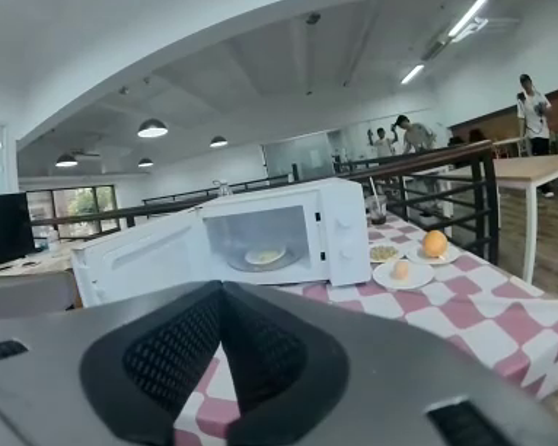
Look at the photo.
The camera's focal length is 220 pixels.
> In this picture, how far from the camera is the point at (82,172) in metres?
Relative to the camera, the point at (82,172) sits at a depth of 3.29 meters.
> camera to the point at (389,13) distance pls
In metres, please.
Relative to the camera, the point at (389,13) sits at a depth of 2.15 meters.
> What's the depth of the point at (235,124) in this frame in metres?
Judging by eye, the point at (235,124) is 3.96 meters from the camera.
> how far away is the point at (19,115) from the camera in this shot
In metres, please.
The point at (19,115) is at a depth of 1.28 meters.
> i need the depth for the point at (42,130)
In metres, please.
In this image, the depth of the point at (42,130) is roughly 1.45 meters.
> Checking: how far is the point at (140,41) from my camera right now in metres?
Looking through the camera, the point at (140,41) is about 1.07 meters away.
